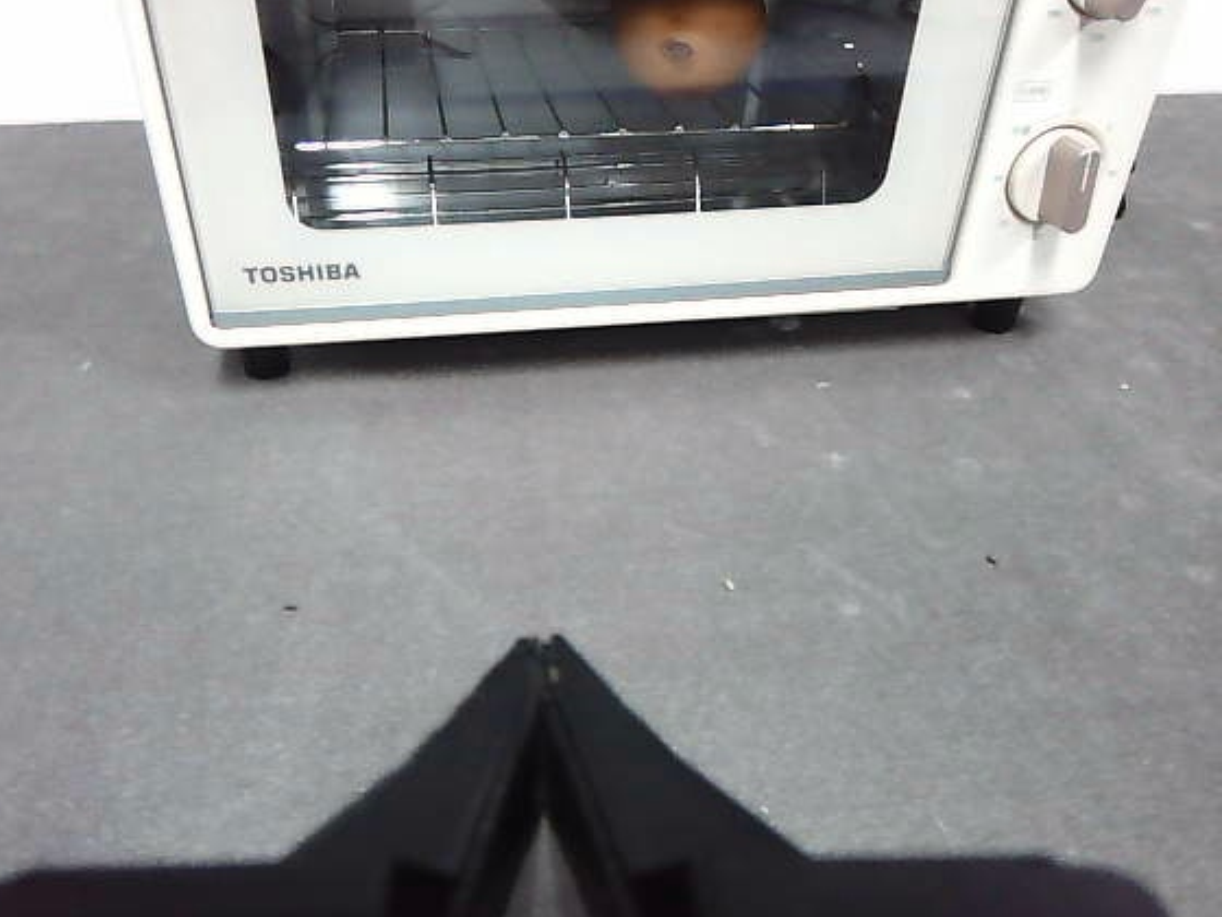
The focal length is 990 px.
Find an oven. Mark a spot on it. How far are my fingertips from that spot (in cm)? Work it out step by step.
Where the fingertips would meet: pixel (548, 706), depth ≈ 12.3 cm
Oven: pixel (612, 295), depth ≈ 38.9 cm
Ahead = object depth − fingertip depth = 38.9 − 12.3 = 26.6 cm
Right of the fingertips ≈ 2.7 cm
Down from the fingertips ≈ -9.8 cm
Straight-line distance = √(ahead² + right² + down²) = √(26.6² + 2.7² + (-9.8)²) = 28.5 cm
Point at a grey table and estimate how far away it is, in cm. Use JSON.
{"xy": [156, 577], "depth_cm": 31.0}
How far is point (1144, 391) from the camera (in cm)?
39.9
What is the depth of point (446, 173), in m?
0.356
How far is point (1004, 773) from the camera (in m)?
0.249
